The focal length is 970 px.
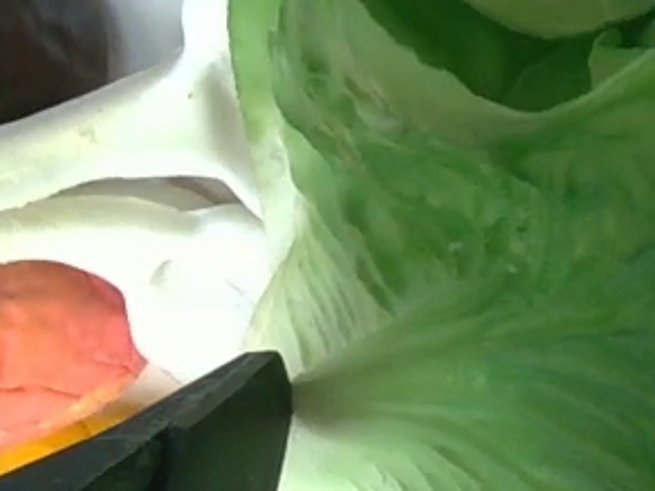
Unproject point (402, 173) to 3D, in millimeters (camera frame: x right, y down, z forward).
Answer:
(9, -8, 107)

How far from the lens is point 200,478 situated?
0.121m

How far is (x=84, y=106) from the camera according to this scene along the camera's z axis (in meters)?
0.209

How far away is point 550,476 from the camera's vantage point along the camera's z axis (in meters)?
0.106

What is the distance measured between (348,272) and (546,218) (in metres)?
0.029

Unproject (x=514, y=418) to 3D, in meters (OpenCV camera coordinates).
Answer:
(0.021, 0.019, 0.107)

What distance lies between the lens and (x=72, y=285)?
0.242 m

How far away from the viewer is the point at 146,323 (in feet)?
0.814

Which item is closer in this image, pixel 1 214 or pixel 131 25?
pixel 1 214

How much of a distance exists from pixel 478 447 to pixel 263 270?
116 mm

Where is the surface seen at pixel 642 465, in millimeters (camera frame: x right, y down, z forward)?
(34, 24, 100)

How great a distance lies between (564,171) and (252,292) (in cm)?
13.9

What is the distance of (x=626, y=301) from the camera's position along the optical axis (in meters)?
0.095

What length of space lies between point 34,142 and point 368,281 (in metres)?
0.107

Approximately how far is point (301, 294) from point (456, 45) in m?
0.040

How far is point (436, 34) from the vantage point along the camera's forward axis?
111 millimetres

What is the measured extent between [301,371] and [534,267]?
4.6cm

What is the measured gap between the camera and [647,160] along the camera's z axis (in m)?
0.091

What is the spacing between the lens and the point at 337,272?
0.399ft
